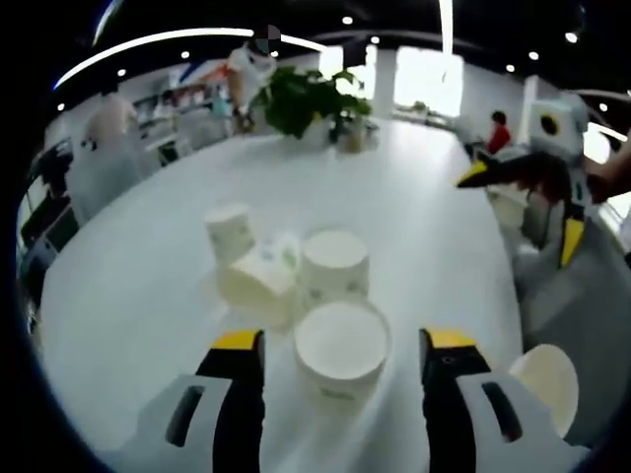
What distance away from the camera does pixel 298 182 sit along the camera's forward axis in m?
0.452

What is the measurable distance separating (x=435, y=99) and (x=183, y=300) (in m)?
5.380

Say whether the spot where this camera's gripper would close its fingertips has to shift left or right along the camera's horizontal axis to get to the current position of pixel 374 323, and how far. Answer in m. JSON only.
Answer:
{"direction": "right", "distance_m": 0.024}

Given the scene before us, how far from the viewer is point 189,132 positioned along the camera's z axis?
1.673m

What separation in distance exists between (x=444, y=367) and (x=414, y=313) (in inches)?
5.86

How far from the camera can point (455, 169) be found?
1.944 ft

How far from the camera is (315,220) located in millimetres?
336

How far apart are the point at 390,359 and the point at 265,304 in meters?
0.125

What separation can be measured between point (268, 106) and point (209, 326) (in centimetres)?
63.3

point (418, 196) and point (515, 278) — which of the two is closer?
point (515, 278)

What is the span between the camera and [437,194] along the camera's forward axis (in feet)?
1.416

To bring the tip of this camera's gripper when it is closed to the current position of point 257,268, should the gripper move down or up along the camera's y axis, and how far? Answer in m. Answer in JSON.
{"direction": "up", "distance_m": 0.029}

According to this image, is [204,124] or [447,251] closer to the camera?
[447,251]

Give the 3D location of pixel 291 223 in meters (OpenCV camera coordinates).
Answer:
(-0.073, -0.031, 0.329)

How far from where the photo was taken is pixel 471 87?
9.907ft

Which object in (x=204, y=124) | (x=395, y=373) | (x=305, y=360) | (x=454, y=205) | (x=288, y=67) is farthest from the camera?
(x=204, y=124)

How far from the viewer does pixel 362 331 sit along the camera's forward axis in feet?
0.363

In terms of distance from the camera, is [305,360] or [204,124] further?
[204,124]

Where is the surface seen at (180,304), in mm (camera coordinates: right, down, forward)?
(-193, 77, 198)

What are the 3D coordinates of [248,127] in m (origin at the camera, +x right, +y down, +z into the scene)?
(-0.498, -0.647, 0.981)

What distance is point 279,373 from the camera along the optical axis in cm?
15.5

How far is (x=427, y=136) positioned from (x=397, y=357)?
1.265 meters

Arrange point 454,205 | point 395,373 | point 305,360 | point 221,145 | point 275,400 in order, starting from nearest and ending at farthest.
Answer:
point 305,360 → point 275,400 → point 395,373 → point 454,205 → point 221,145

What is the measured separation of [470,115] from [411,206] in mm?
5065

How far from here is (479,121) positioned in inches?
132.99

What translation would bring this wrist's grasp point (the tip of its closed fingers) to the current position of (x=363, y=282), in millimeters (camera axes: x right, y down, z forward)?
(24, -18, 42)

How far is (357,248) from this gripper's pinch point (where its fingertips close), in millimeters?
63
